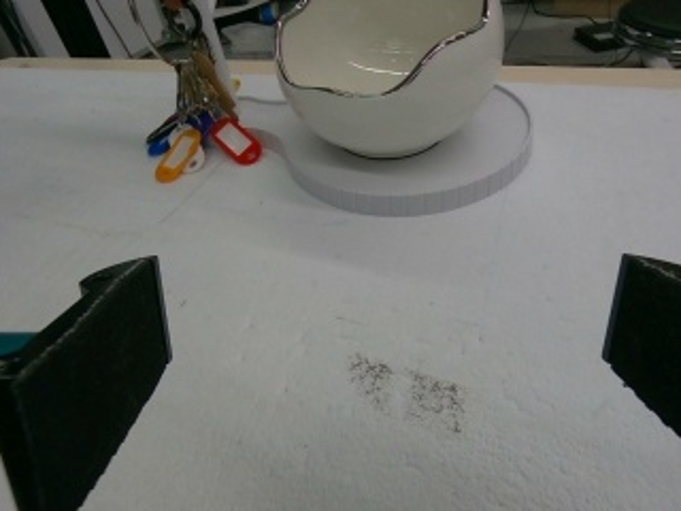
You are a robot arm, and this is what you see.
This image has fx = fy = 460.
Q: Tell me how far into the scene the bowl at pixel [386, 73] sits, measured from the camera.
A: About 12.7 in.
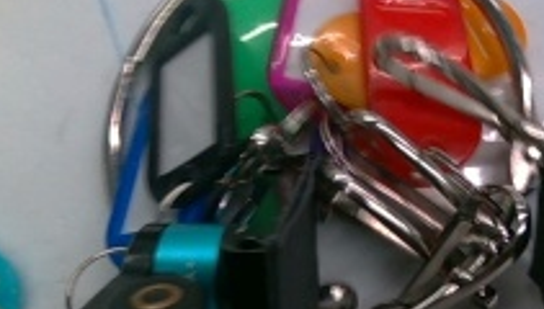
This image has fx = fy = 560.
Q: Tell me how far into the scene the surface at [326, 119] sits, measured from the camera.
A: About 4.1 in.
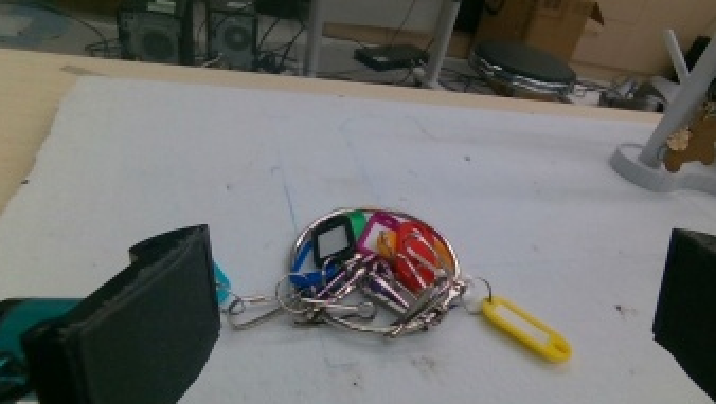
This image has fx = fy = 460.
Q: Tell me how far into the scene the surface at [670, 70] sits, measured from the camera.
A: About 111.2 in.
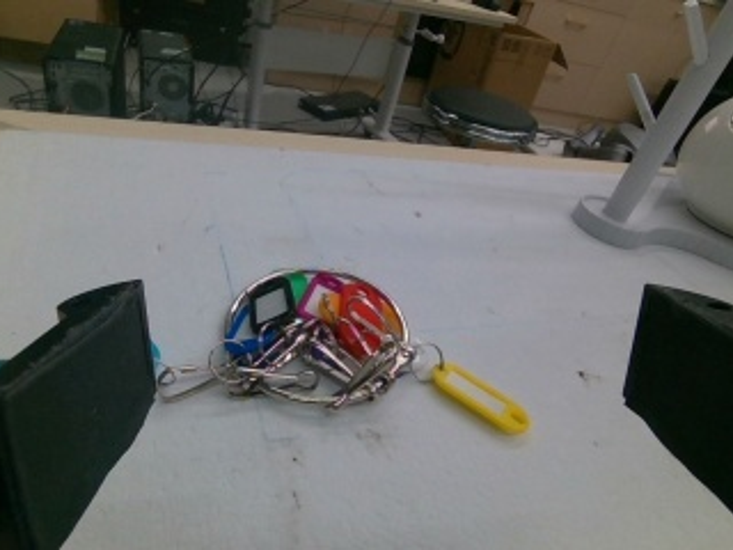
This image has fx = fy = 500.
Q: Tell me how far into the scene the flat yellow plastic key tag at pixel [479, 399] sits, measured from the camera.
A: About 9.0 in.
